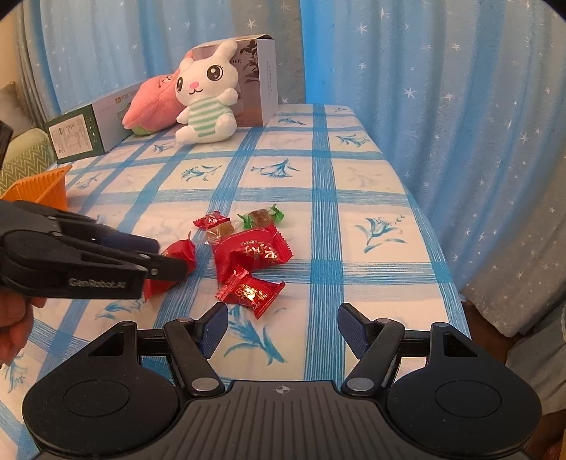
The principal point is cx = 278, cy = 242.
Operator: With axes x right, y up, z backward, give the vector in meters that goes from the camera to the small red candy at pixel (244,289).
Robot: [-0.029, -0.034, -0.197]
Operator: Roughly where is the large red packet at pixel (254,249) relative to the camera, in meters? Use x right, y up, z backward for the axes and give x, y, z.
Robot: [-0.023, -0.004, -0.214]
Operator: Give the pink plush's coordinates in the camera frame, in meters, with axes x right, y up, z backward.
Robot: [-0.273, 0.286, -0.463]
